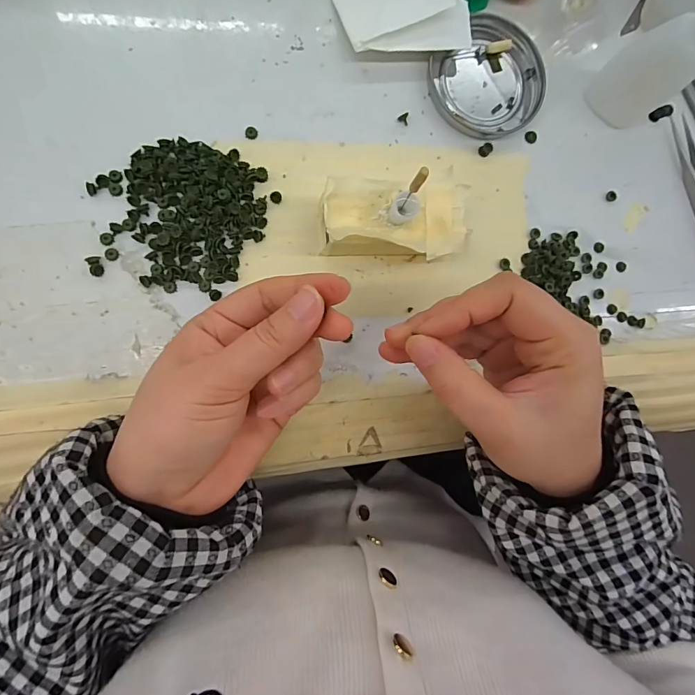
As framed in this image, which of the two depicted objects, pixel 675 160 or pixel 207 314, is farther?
pixel 675 160

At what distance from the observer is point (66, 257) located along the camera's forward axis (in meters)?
0.222

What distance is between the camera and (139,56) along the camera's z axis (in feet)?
0.750

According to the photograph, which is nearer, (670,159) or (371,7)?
(371,7)

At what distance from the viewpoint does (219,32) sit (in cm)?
23.6

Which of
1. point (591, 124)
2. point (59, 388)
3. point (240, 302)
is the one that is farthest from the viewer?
point (591, 124)

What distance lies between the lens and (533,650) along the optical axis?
198 mm

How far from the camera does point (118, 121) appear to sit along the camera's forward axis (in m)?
0.225

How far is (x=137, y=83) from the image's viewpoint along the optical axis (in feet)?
0.746

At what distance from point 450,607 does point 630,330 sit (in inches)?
8.50

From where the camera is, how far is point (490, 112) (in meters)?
0.267

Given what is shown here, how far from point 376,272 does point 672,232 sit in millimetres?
222

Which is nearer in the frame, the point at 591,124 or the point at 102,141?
the point at 102,141

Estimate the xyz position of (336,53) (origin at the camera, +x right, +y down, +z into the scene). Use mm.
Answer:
(-7, -187, 248)

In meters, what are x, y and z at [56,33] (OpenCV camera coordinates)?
(-0.165, -0.179, 0.220)

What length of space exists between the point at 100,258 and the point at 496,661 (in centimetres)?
28.4

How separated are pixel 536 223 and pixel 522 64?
109 millimetres

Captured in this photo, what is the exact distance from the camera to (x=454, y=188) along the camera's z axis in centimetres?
22.8

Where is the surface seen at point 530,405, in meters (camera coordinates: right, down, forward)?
(0.081, 0.025, 0.183)

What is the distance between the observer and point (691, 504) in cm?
164.0

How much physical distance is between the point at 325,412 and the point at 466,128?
20.8 centimetres

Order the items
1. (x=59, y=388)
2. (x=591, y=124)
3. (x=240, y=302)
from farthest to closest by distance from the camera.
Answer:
(x=591, y=124), (x=59, y=388), (x=240, y=302)

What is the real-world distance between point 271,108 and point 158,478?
0.215 meters
